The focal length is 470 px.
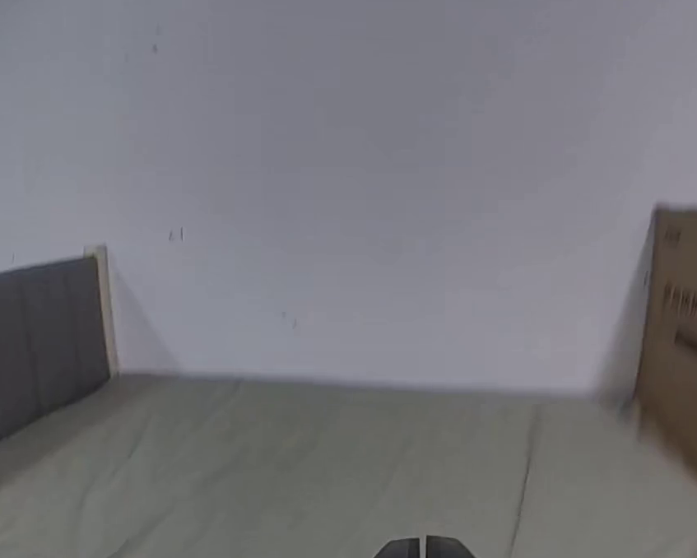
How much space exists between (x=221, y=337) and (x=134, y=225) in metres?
0.420

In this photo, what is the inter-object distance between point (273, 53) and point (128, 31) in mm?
503

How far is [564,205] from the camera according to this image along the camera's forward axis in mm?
1047

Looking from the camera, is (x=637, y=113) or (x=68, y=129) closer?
(x=637, y=113)

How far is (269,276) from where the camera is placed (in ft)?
3.998

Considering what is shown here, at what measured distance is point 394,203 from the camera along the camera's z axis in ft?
3.712

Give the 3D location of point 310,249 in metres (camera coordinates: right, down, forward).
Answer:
(-0.096, -0.075, 1.187)

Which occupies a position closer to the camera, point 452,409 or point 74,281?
point 452,409

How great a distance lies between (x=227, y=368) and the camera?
50.20 inches

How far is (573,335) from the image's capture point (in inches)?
42.39

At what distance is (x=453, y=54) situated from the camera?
105.6 centimetres

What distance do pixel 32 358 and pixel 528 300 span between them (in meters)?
1.235

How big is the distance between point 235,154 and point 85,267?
0.523m

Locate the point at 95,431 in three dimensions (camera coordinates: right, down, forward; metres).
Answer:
(-0.563, 0.306, 0.897)

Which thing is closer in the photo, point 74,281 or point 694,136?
point 694,136

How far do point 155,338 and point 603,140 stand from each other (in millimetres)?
1326

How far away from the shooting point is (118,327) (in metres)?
1.337

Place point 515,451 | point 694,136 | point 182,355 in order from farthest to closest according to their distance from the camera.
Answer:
1. point 182,355
2. point 694,136
3. point 515,451

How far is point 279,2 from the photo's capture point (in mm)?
1122

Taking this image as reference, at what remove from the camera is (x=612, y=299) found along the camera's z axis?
104.6 cm

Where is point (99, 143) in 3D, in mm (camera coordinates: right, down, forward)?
(-757, -426, 1281)

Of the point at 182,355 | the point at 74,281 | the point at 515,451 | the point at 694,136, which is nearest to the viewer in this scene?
the point at 515,451

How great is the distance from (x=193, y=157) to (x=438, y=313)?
2.530 feet
